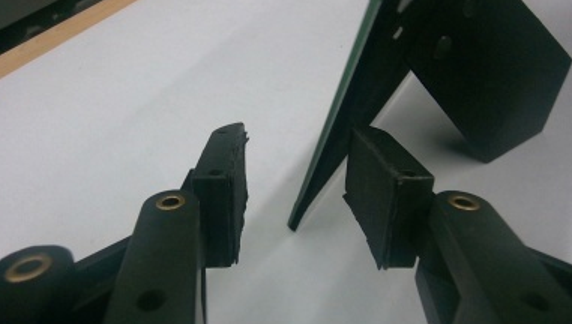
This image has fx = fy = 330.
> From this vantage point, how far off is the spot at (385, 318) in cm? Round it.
The z-distance from the camera to the spot at (385, 318) is 14 cm.
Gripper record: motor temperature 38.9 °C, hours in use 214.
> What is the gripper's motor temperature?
38.9 °C
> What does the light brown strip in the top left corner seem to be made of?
It seems to be made of wood.
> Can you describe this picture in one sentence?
Two black gripper fingers are open above a white surface, with a thin, dark, angled panel standing near the right finger.
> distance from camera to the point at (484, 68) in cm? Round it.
From the viewpoint of this photo, the point at (484, 68) is 16 cm away.
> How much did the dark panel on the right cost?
I can't tell its price from the photo.
